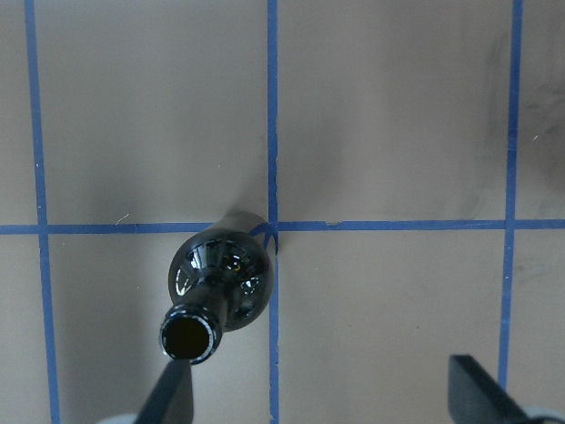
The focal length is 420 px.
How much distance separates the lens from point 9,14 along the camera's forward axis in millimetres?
421

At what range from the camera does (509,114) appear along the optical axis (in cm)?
41.9

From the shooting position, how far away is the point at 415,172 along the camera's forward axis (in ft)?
1.401

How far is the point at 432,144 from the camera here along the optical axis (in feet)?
1.390

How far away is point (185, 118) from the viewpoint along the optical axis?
1.401 feet

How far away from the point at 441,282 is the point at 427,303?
0.027 m

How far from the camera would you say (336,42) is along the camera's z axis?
41.6cm

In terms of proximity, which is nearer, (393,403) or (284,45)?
(284,45)

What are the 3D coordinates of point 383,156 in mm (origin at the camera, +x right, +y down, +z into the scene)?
(103, -56, 426)

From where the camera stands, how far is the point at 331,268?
439 mm

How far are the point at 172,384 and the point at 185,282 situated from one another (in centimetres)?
14.7

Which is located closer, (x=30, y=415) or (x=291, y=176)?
(x=291, y=176)

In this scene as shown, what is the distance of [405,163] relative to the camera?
42.6 centimetres

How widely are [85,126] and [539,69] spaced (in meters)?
0.462

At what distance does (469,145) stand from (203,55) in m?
0.284

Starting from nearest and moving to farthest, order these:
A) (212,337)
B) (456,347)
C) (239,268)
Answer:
(212,337), (239,268), (456,347)

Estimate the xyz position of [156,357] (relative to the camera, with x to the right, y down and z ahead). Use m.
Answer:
(-0.135, 0.156, 0.454)

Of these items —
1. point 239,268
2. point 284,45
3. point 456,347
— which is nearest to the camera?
point 239,268

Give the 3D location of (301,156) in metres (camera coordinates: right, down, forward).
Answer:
(0.019, -0.056, 0.428)

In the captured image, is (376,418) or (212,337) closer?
(212,337)

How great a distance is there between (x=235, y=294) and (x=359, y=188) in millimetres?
218

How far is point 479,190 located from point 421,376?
0.675 ft

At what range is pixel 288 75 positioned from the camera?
0.420 meters
